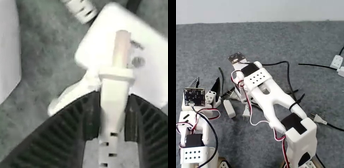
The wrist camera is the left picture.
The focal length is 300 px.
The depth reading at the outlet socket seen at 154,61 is 13.7 centimeters.
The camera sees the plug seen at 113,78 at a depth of 12.7 centimeters.
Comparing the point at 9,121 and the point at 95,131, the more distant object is the point at 9,121.
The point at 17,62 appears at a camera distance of 16.2 centimeters.
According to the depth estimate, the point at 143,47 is 13.4 centimeters from the camera.
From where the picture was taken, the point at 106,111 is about 13.0 centimeters away.
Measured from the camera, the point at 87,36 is 13.8 centimeters away.
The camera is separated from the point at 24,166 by 9.3 centimeters.
